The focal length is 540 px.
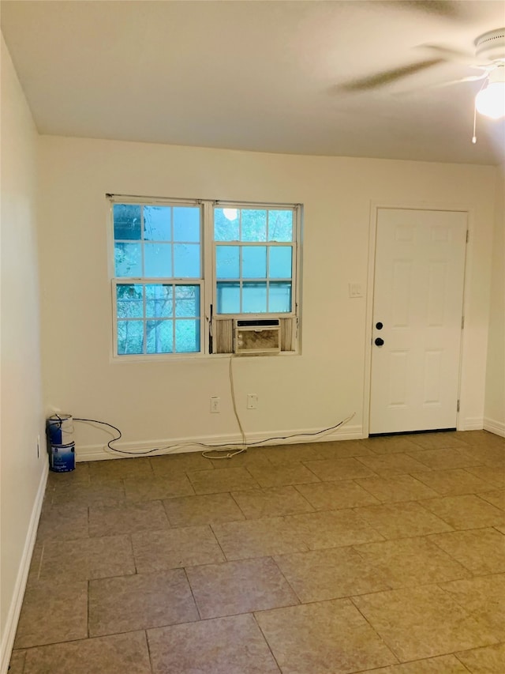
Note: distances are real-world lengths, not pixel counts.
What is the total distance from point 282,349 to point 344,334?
0.56 meters

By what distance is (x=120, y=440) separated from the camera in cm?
414

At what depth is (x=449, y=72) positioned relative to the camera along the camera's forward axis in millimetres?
2541

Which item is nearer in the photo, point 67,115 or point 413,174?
point 67,115

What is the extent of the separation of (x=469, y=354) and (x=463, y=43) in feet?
10.8

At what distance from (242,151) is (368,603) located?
323 centimetres

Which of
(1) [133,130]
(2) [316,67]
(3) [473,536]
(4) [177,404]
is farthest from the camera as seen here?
(4) [177,404]

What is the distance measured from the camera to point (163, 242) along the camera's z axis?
417cm

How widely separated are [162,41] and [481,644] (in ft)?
8.99

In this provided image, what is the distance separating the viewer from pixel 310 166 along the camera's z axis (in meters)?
4.36

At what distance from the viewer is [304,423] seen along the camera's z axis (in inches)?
181

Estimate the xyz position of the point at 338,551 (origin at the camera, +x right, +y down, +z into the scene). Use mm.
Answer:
(448, 1109, 2791)

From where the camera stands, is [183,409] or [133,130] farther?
[183,409]

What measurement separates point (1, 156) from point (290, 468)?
9.23 feet

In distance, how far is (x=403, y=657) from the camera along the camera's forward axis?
2.02 m

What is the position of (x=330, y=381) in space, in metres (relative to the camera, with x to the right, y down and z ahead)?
(0.67, 0.38, 4.61)

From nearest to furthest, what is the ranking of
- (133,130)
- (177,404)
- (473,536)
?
(473,536)
(133,130)
(177,404)

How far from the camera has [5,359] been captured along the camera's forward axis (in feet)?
7.02

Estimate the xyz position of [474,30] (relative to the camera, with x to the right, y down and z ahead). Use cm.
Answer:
(87, -120, 211)

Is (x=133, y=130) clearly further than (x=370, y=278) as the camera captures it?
No

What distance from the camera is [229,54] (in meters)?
2.36

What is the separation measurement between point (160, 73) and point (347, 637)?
2618mm

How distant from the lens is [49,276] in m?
3.86
